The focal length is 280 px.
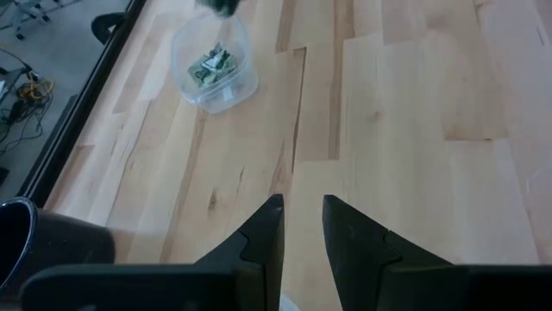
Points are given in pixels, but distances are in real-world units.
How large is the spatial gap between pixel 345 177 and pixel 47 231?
0.27m

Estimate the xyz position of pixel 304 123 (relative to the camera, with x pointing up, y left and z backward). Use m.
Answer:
(0.036, -0.026, -0.290)

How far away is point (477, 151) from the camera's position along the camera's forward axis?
21.9 cm

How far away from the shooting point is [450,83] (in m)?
0.25

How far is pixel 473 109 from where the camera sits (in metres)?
0.23

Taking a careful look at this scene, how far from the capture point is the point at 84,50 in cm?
248.6

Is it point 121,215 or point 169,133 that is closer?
point 121,215

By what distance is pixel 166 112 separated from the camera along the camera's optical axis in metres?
0.38

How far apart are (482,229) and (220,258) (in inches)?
8.22

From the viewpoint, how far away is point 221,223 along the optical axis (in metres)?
0.27

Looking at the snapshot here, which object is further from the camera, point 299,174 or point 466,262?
point 299,174

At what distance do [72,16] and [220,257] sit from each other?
3.90 metres

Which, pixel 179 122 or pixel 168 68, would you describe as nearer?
pixel 179 122

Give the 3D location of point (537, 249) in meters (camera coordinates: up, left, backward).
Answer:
(-0.059, -0.169, -0.180)

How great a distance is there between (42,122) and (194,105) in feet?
8.37

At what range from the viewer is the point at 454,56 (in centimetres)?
26.3

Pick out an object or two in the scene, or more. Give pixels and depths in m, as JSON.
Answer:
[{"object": "black cup", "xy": [35, 246], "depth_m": 0.229}]

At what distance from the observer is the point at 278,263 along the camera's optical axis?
8.5 centimetres
